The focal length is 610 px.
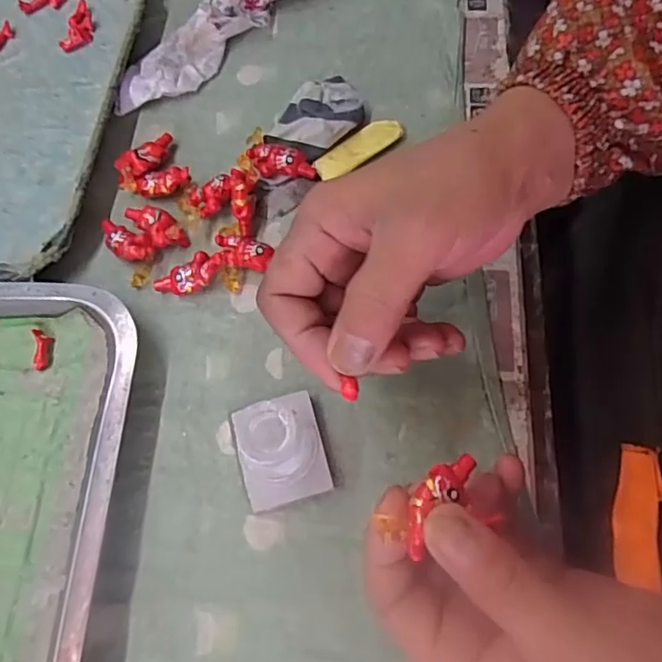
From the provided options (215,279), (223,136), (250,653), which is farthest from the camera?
(223,136)

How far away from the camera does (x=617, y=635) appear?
0.691ft

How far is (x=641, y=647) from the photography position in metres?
0.21

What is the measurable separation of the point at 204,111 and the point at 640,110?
0.850 ft

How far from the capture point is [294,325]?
0.26m

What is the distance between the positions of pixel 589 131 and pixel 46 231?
1.002 ft

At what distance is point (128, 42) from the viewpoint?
1.292 ft

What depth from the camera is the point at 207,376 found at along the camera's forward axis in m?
0.33

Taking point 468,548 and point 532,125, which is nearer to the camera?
point 468,548

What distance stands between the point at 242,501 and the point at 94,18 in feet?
1.16

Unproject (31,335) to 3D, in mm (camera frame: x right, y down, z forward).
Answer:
(-167, 1, 339)

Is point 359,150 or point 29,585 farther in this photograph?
point 359,150

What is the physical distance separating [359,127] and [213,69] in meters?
0.11

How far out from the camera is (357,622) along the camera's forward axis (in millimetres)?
287

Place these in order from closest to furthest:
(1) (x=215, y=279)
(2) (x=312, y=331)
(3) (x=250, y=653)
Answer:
(2) (x=312, y=331) → (3) (x=250, y=653) → (1) (x=215, y=279)

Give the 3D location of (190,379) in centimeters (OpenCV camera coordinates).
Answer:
(-7.6, 2.5, 33.2)

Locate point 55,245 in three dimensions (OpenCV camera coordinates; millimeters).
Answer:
(-158, -50, 343)

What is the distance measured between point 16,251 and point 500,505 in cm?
30.3

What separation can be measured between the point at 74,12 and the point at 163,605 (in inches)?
15.78

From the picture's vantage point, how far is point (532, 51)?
0.28 m

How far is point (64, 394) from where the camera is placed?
1.079 feet

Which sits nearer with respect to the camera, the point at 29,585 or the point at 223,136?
the point at 29,585

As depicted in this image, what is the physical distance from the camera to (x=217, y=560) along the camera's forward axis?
30.0cm
